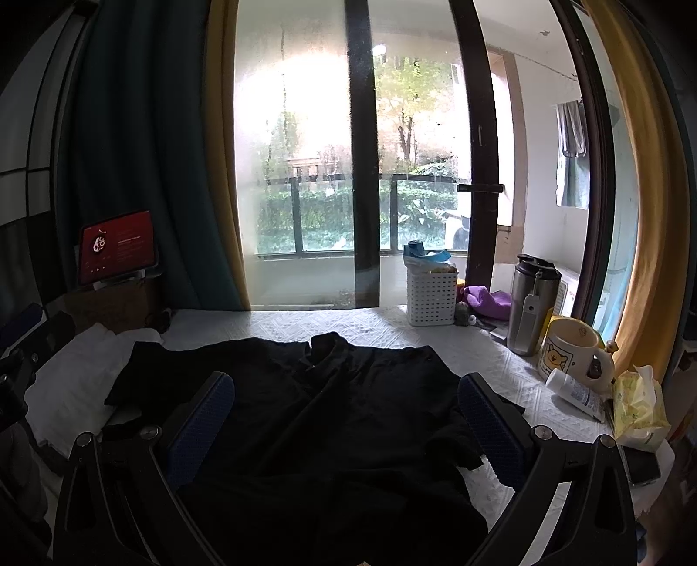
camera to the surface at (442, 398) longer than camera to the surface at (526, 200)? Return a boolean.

false

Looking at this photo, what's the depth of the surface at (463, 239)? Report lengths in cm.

65.4 cm

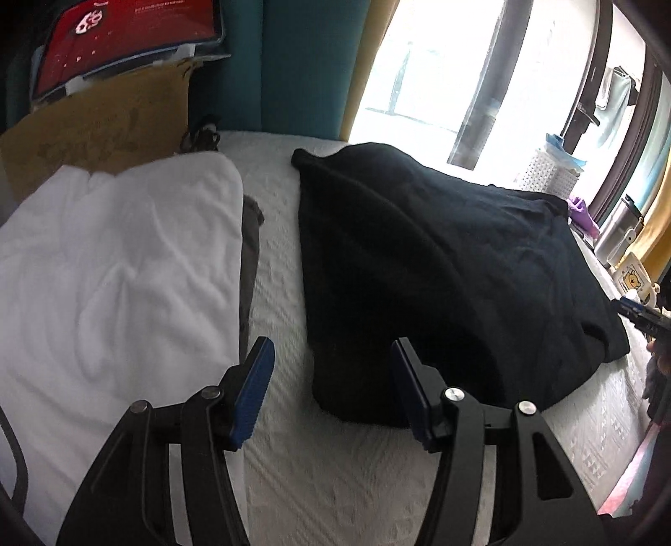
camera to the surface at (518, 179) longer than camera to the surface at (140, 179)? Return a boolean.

true

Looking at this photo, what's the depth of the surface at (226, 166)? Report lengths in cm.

20.2 cm

